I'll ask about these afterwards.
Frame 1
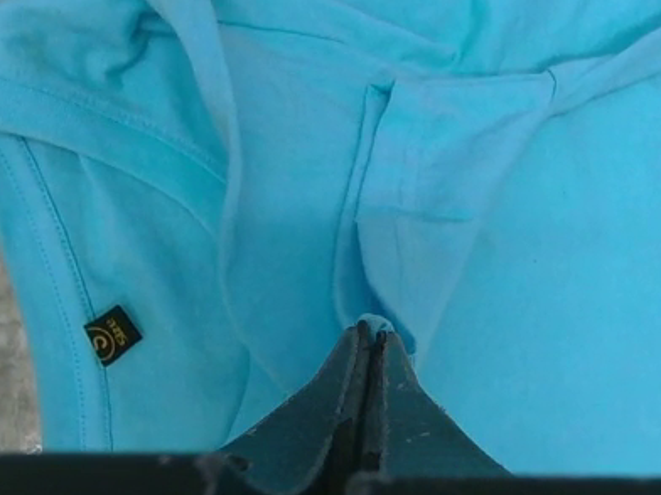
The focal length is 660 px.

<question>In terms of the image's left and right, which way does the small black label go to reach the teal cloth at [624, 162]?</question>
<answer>right</answer>
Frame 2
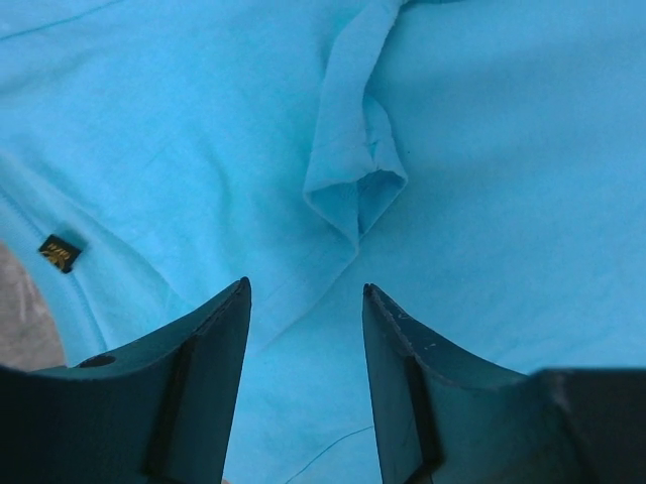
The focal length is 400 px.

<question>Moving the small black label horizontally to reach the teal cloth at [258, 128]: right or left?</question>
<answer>right</answer>
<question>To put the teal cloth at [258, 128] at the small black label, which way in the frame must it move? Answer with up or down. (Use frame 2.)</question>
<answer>down</answer>
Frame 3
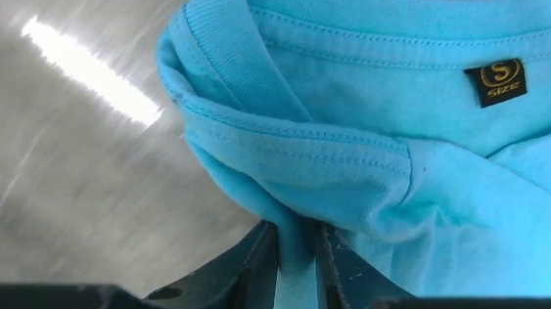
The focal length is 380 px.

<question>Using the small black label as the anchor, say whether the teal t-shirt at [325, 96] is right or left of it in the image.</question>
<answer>left</answer>
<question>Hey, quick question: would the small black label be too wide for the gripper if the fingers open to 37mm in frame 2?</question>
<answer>no</answer>
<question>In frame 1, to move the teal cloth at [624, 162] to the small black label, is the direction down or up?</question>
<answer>down</answer>
